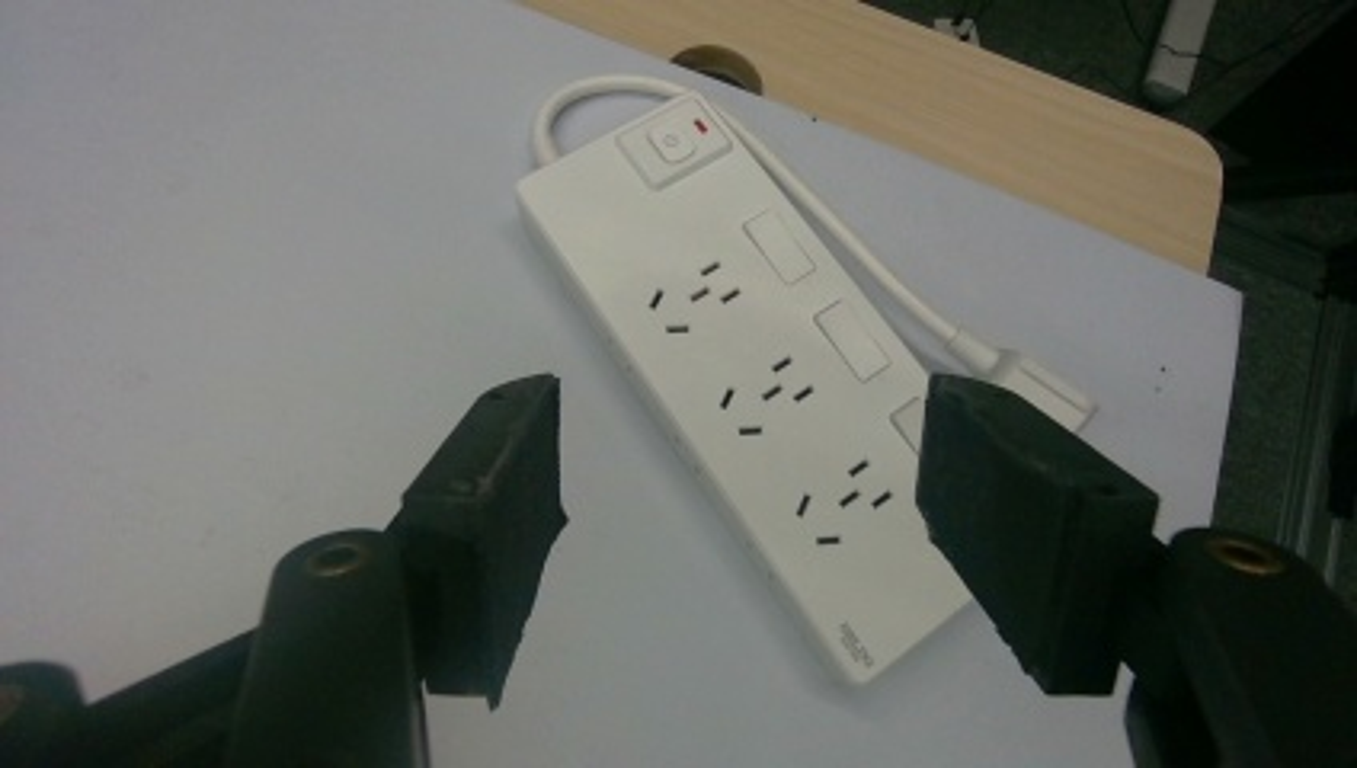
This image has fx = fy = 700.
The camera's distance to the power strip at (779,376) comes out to 9.5 inches.
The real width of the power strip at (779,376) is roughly 3.4 inches.
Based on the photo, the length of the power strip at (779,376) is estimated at 8.2 inches.
